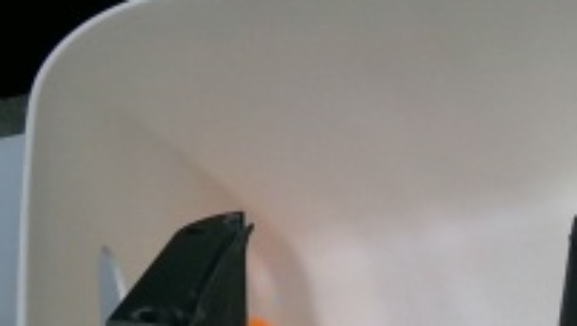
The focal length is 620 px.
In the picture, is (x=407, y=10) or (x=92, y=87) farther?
(x=407, y=10)

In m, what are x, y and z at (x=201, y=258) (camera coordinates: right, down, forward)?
(-0.012, 0.013, 0.087)

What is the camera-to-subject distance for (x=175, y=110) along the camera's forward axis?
0.673 feet

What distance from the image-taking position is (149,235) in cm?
20.8

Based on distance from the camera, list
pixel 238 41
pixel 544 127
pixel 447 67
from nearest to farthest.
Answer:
pixel 238 41, pixel 447 67, pixel 544 127

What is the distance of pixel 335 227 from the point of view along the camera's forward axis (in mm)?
279

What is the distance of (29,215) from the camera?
137 mm

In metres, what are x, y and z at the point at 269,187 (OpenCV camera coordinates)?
(-0.007, 0.010, 0.250)

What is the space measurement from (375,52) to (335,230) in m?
0.096

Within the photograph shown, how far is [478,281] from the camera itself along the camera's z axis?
0.893 ft

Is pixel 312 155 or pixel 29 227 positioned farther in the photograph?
pixel 312 155

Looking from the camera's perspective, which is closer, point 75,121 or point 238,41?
point 75,121

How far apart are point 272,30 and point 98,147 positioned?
0.204 feet

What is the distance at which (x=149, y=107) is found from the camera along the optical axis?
0.199 meters

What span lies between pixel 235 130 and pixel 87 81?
58 mm

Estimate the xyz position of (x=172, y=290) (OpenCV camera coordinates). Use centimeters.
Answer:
(-1.4, 1.6, 7.9)

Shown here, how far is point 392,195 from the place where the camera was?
0.898 feet

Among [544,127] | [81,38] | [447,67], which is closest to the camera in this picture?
[81,38]

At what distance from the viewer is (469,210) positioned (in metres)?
0.285

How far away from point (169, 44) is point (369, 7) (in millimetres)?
62

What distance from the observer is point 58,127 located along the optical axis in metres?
0.166

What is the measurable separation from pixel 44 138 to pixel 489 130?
0.173 meters
